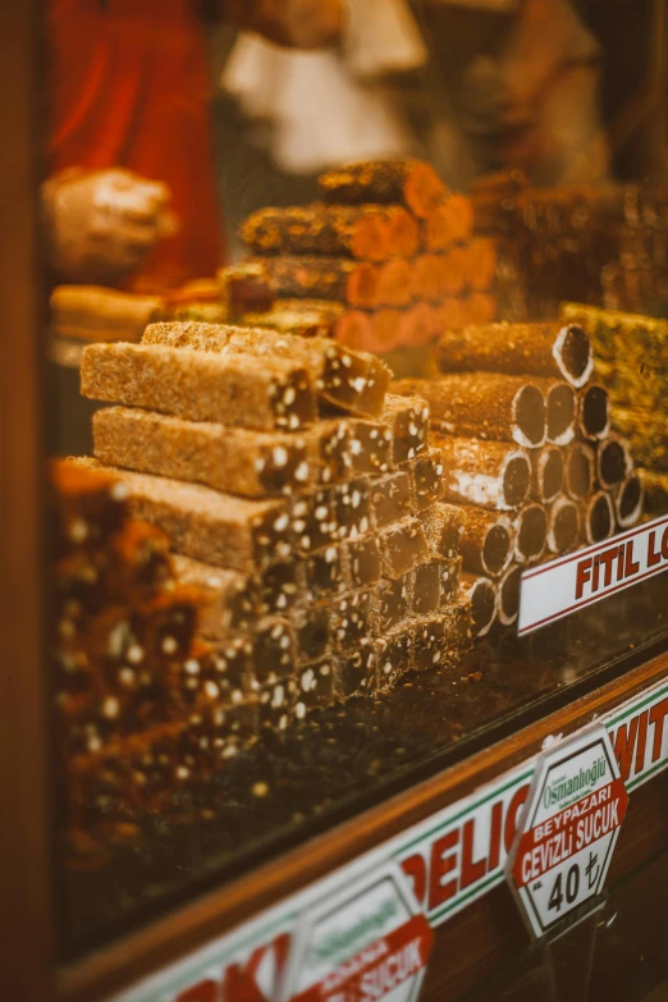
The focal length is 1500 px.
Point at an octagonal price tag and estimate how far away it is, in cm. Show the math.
Position in the image: (567, 829)
Edges: (536, 934), (598, 724)
Apparent span = sqrt((598 - 536)^2 + (934 - 724)^2) = 219 px
True span: about 13.3 cm
Depth = focal length * true span / apparent span = 1500 * 13.3 / 219 = 91.1 cm
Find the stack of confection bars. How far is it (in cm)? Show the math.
Position in the image: (286, 507)
Edges: (151, 326), (408, 668)
Apparent span = sqrt((408 - 151)^2 + (668 - 326)^2) = 428 px
True span: about 24.5 cm
Depth = focal length * true span / apparent span = 1500 * 24.5 / 428 = 85.9 cm
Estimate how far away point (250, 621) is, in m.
0.83
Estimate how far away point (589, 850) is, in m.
0.94
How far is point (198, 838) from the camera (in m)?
0.77
